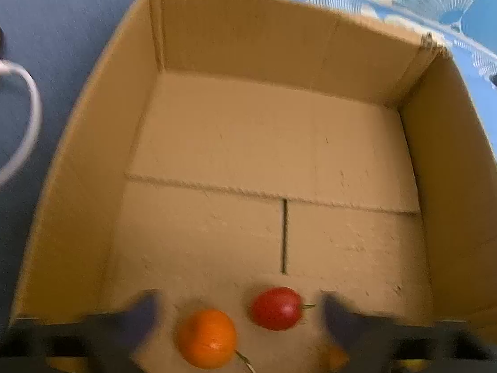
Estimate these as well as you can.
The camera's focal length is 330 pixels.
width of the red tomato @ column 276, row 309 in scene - 1.4 inches
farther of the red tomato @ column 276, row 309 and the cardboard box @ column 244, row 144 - the cardboard box
